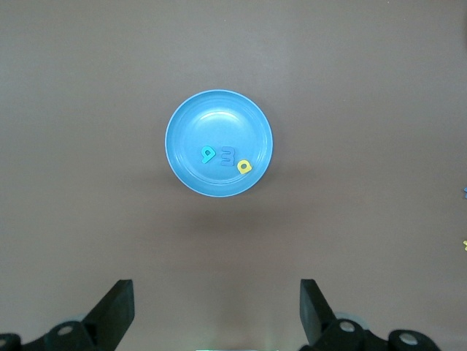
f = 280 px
Operator: Fingertips: closer than 20 centimetres to the blue plate seen at <217, 134>? (yes/no)
Robot: no
